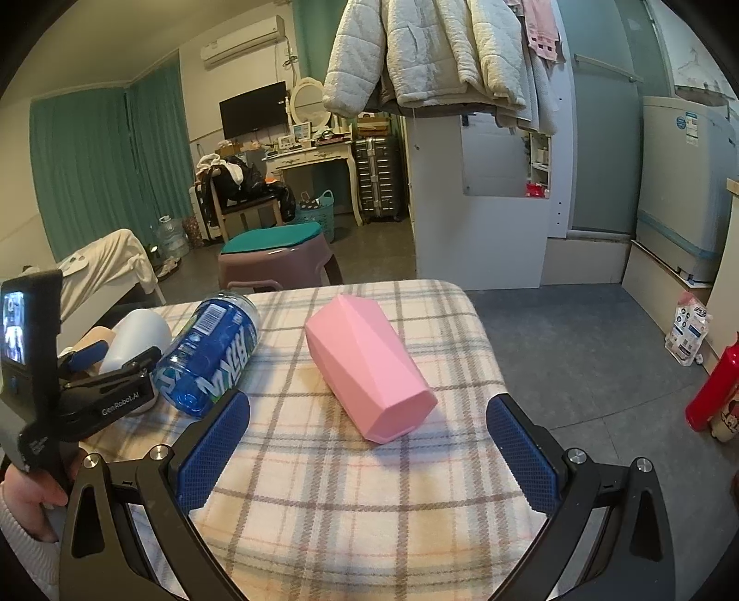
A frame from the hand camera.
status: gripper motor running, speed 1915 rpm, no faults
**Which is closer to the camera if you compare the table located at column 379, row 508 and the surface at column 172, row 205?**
The table located at column 379, row 508 is nearer.

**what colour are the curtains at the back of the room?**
teal green

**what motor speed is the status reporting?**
1915 rpm

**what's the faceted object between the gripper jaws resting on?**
a plaid tablecloth

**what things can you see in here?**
a pink faceted object, a blue can-like container, a stool, a plaid-covered table, hanging jackets, a suitcase, a wall-mounted tv and an air conditioner.

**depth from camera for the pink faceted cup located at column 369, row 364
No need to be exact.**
Approximately 7 inches.

